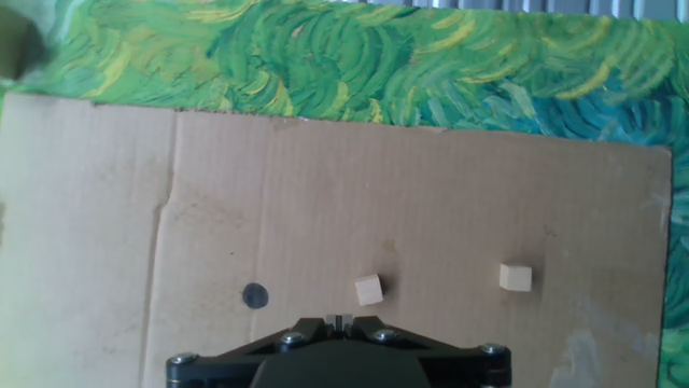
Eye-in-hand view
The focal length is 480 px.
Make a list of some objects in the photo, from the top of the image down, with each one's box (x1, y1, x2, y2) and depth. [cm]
- wooden cube: [500, 264, 532, 292], 40.0 cm
- wooden cube: [355, 274, 383, 306], 39.9 cm
- black disc: [242, 282, 269, 309], 41.5 cm

